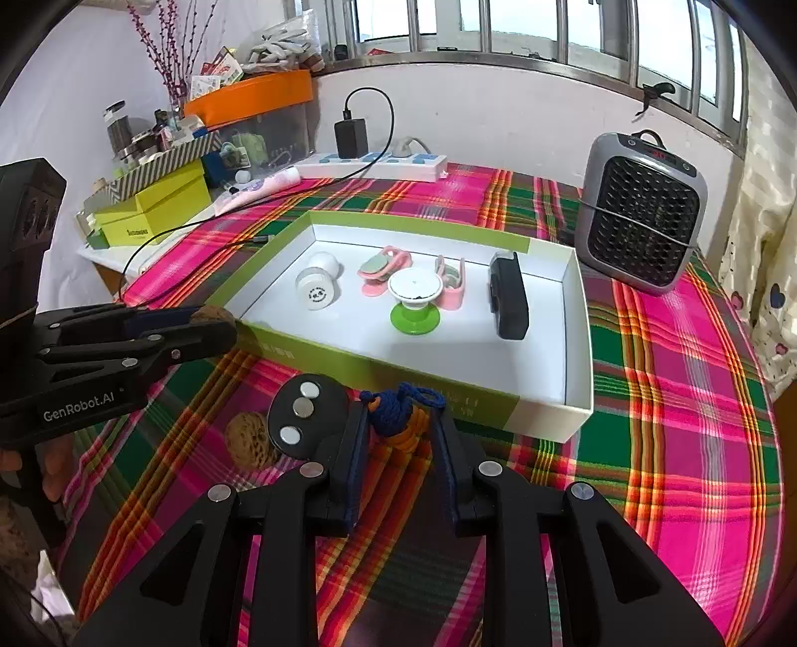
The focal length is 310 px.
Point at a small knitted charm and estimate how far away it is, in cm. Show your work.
Position in the image: (399, 423)
Opposite edges: (378, 435), (412, 385)
Span in pixels = √((412 - 378)² + (435 - 385)²) = 60 px
Physical span ≈ 2.4 cm
Depth = focal length × physical span / span in pixels = 310 × 2.4 / 60 = 12.4 cm
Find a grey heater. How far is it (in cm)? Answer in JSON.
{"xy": [643, 198], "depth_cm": 16.6}
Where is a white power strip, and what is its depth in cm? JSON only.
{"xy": [422, 167], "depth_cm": 38.2}
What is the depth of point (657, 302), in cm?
20.8
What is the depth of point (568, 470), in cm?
12.9
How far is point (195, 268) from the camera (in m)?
0.289
